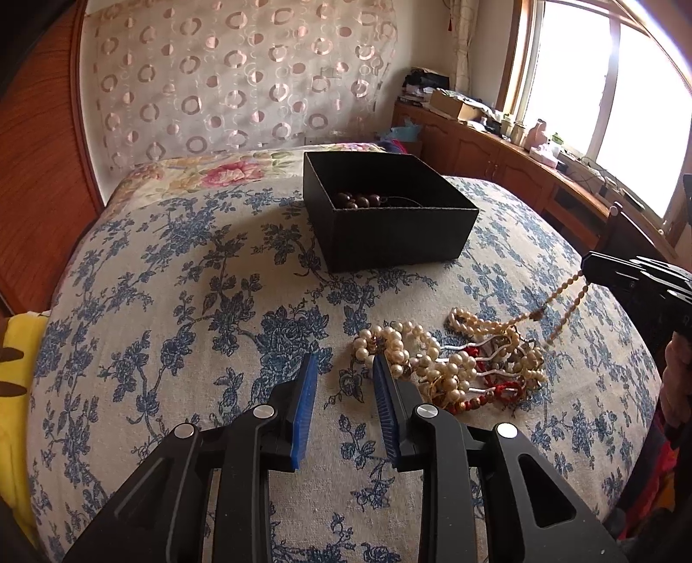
Need the closer of the open black box @ x=389, y=217 and the cluttered wooden cabinet @ x=519, y=165 to the camera.
open black box
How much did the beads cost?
Can't tell from the photo.
Depth estimate for pixel x=323, y=333, please. (in inches)
6.7
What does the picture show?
Grippers over a floral-covered bed with tangled bead strands and an open black box on it.
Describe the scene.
A bed with a blue floral cover holds an open black box and a tangled pile of beaded jewelry. A black gripper is in the foreground, and another tool at the right is holding a strand of beads. Behind the bed are a patterned curtain, a cluttered wooden cabinet and a bright window.
How far does the blue-flowered bedspread @ x=195, y=303 lie from the point of view of this shot in inches?
6.8
